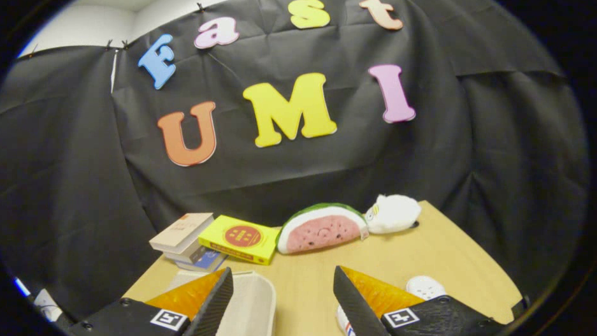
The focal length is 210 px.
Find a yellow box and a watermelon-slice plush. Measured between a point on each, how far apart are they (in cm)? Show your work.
Yellow box: pixel (235, 236), depth ≈ 64.6 cm
Watermelon-slice plush: pixel (329, 224), depth ≈ 61.1 cm
Gap across the image ≈ 30.8 cm
Depth gap = 64.6 − 61.1 = 3.5 cm
Straight-line distance = √(gap across the image² + depth gap²) = √(30.8² + 3.5²) = 31.0 cm
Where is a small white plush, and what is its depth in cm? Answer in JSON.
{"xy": [391, 216], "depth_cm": 58.0}
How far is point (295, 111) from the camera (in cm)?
82.0
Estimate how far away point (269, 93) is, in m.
0.807
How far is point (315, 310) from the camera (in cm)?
36.7
